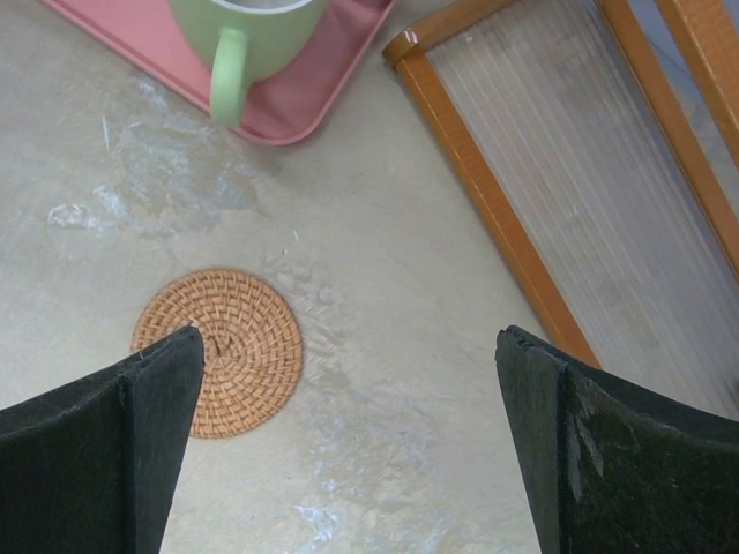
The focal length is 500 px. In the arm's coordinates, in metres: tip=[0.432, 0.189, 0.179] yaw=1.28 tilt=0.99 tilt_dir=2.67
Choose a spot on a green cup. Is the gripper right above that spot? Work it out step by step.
Green cup: pixel (245, 37)
Spot straight below the gripper: (284, 327)
Gap right in the picture ≈ -0.029 m
Gap up in the picture ≈ 0.128 m
Picture right, in the arm's axes = (cos(yaw), sin(yaw)) = (cos(1.28), sin(1.28)) = (0.287, 0.958)
Picture up, in the arm's axes = (-sin(yaw), cos(yaw)) = (-0.958, 0.287)
Move = gap right × picture right + gap up × picture up = -0.029 × (0.287, 0.958) + 0.128 × (-0.958, 0.287) = (-0.131, 0.009) m
Goal = tip + move = (0.432, 0.189) + (-0.131, 0.009) = (0.301, 0.198) m
Length of the move = √((-0.131)² + 0.009²) = 0.131 m
Lined up (within 0.02 m)? 0.131 ≥ 0.02, so no
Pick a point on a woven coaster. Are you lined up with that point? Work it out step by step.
Woven coaster: pixel (221, 300)
Spot straight below the gripper: (284, 327)
Gap right in the picture ≈ -0.037 m
Gap up in the picture ≈ 0.017 m
Picture right, in the arm's axes = (cos(yaw), sin(yaw)) = (cos(1.28), sin(1.28)) = (0.287, 0.958)
Picture up, in the arm's axes = (-sin(yaw), cos(yaw)) = (-0.958, 0.287)
Move = gap right × picture right + gap up × picture up = -0.037 × (0.287, 0.958) + 0.017 × (-0.958, 0.287) = (-0.027, -0.031) m
Goal = tip + move = (0.432, 0.189) + (-0.027, -0.031) = (0.405, 0.158) m
Length of the move = √((-0.027)² + (-0.031)²) = 0.041 m
Lined up (within 0.02 m)? 0.041 ≥ 0.02, so no
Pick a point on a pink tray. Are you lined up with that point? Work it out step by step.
Pink tray: pixel (132, 23)
Spot straight below the gripper: (284, 327)
Gap right in the picture ≈ -0.090 m
Gap up in the picture ≈ 0.176 m
Picture right, in the arm's axes = (cos(yaw), sin(yaw)) = (cos(1.28), sin(1.28)) = (0.287, 0.958)
Picture up, in the arm's axes = (-sin(yaw), cos(yaw)) = (-0.958, 0.287)
Move = gap right × picture right + gap up × picture up = -0.090 × (0.287, 0.958) + 0.176 × (-0.958, 0.287) = (-0.194, -0.036) m
Goal = tip + move = (0.432, 0.189) + (-0.194, -0.036) = (0.238, 0.153) m
Length of the move = √((-0.194)² + (-0.036)²) = 0.197 m
Lined up (within 0.02 m)? 0.197 ≥ 0.02, so no
